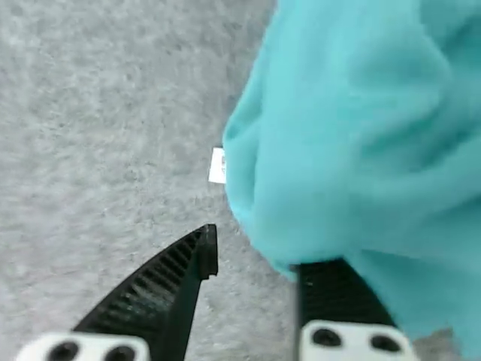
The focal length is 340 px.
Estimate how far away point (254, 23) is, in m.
0.129
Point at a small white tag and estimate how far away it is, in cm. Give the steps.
Pixel: (218, 165)
Endpoints: (217, 147), (217, 183)
Size in pixels = 183 - 147 = 36 px
Physical size ≈ 1.6 cm
Depth = focal length · physical size / size in pixels = 340 · 1.6 / 36 = 15.1 cm
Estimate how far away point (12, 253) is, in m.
0.164
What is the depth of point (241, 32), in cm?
13.0
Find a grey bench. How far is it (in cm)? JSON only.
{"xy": [90, 113], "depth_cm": 14.1}
